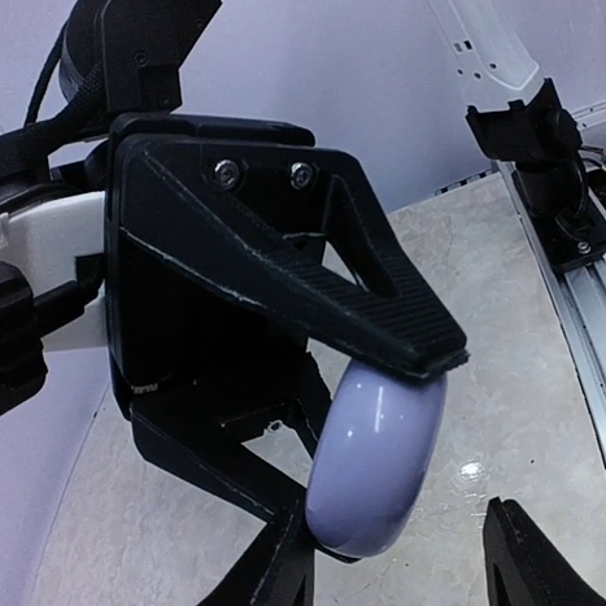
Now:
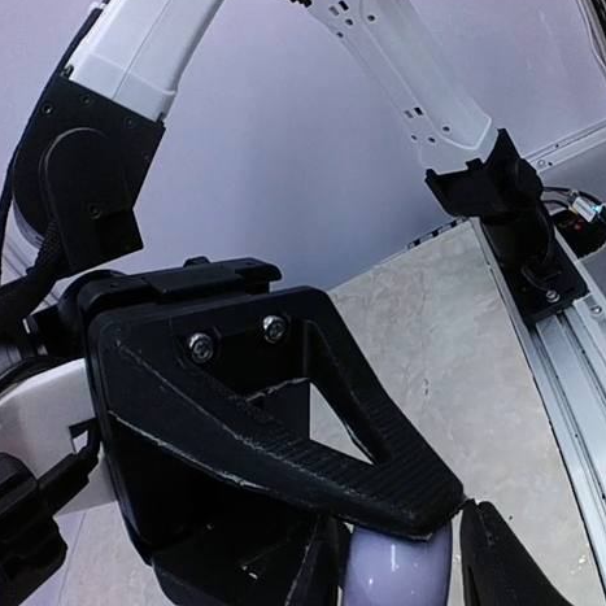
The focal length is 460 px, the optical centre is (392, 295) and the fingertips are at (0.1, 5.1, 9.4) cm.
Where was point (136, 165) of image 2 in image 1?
[189, 30]
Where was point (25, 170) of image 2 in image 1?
[81, 17]
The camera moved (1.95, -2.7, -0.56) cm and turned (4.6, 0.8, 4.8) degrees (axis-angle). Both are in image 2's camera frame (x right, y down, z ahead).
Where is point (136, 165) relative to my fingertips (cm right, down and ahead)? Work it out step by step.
In image 1: (189, 30)
Lens distortion: too large to triangulate
Estimated depth ≈ 16.8 cm
Right of the camera ≈ -10.8 cm
Down from the camera ≈ -5.5 cm
Offset = (right, down, depth) − fingertips = (-10.8, -5.5, 16.8) − (0.1, 5.1, 9.4) = (-10.9, -10.6, 7.4) cm
Between the fingers? no
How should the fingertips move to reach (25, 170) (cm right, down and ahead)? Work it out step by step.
In image 1: (81, 17)
Lens distortion: too large to triangulate
Estimated depth ≈ 13.3 cm
Right of the camera ≈ -14.2 cm
Down from the camera ≈ -4.8 cm
Offset = (right, down, depth) − fingertips = (-14.2, -4.8, 13.3) − (0.1, 5.1, 9.4) = (-14.3, -9.9, 3.9) cm
Between the fingers? no
